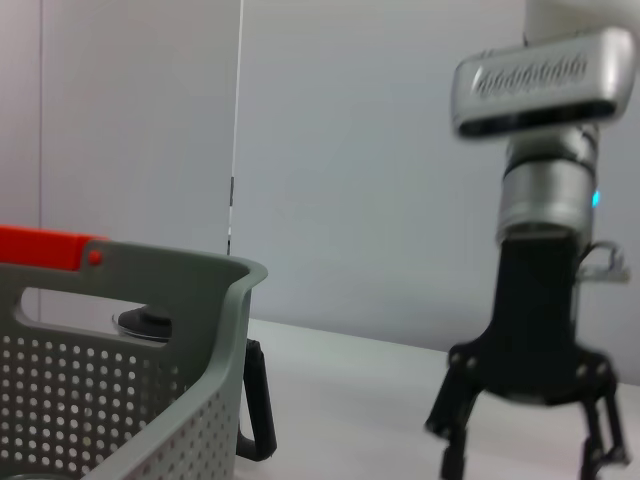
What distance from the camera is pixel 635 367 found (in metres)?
0.76

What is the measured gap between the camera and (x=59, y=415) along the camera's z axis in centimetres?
40.1

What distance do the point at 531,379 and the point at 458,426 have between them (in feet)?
0.17

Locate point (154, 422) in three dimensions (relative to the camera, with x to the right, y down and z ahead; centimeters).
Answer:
(-5.8, 6.5, 22.3)

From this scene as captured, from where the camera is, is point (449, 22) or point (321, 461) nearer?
point (321, 461)

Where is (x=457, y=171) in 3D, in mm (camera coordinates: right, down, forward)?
(186, -93, 791)

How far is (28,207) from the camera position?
3.113 feet

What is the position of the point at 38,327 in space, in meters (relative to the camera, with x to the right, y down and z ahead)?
(-0.177, 0.054, 0.397)

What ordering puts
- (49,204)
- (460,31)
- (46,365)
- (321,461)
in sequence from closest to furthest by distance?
(46,365)
(321,461)
(460,31)
(49,204)

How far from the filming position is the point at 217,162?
86.7 cm

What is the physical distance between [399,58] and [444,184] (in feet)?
0.57

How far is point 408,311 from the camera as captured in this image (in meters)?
0.83

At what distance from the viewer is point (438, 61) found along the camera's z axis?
778 millimetres

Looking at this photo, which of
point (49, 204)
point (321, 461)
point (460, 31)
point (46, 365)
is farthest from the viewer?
point (49, 204)

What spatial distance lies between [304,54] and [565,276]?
0.56 metres

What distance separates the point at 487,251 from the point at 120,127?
1.794 feet

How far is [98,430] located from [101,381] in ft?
0.11

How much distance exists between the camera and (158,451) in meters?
0.22

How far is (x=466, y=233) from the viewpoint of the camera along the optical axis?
799 mm

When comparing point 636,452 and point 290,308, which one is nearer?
point 636,452

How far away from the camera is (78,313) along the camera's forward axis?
604mm

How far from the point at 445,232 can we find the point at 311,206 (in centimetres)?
18.5
